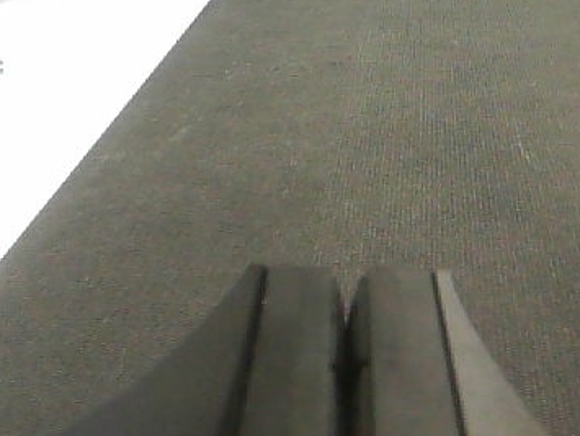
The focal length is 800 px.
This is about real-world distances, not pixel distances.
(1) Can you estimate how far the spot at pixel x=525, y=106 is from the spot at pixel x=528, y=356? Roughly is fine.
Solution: It comes to 220 mm.
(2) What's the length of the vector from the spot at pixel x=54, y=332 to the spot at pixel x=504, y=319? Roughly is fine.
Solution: roughly 174 mm
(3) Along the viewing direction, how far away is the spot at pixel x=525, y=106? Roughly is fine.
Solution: Estimated at 471 mm.
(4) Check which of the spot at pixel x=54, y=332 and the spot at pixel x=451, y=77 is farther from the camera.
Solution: the spot at pixel x=451, y=77
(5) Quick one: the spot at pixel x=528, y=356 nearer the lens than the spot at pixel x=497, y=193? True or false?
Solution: true
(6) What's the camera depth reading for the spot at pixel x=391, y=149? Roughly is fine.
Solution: Maybe 436 mm.
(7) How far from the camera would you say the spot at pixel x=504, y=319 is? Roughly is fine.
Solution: About 309 mm.
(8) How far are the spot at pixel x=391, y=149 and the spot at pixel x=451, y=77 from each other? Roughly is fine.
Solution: 107 mm
